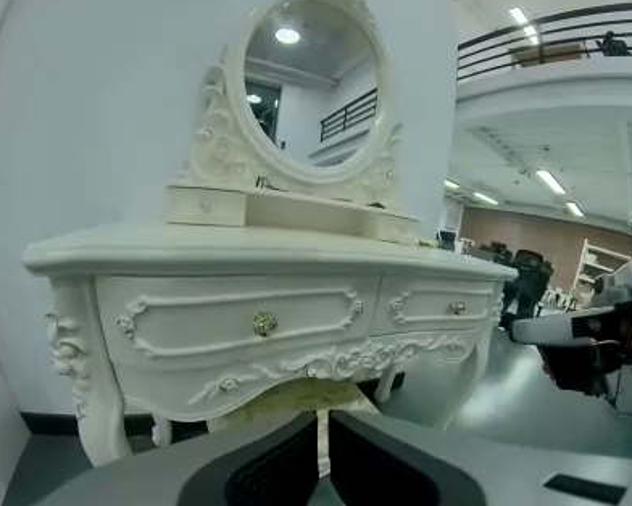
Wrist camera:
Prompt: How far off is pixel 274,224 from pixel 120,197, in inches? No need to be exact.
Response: 16 inches.

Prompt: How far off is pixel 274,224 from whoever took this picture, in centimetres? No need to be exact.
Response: 61 centimetres.

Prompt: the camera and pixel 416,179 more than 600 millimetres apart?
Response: Yes.

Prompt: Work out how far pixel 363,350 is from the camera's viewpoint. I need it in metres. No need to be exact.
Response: 0.40 metres.

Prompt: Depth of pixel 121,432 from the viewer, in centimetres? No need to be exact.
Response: 24 centimetres.

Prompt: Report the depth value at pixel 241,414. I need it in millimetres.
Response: 398 millimetres.

